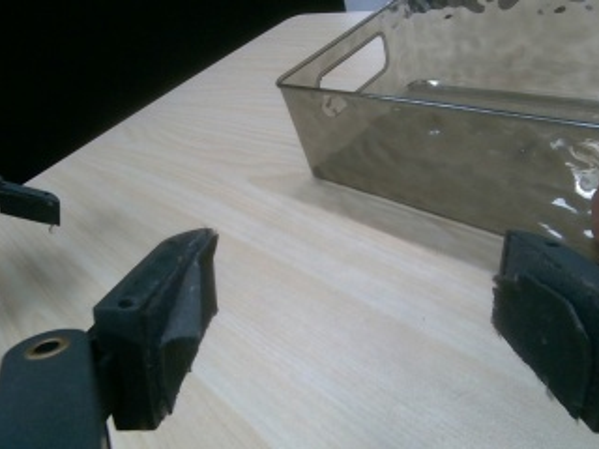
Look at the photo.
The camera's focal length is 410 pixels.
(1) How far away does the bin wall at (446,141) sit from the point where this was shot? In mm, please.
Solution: I'd say 193 mm.
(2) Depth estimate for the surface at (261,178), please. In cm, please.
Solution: Somewhere near 33.0 cm.
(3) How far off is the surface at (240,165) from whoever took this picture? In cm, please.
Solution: Looks like 35.7 cm.
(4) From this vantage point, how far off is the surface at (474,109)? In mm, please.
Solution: Roughly 171 mm.
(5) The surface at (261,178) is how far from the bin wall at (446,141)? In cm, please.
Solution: Roughly 17.1 cm in a straight line.
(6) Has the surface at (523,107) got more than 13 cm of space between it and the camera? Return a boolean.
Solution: true
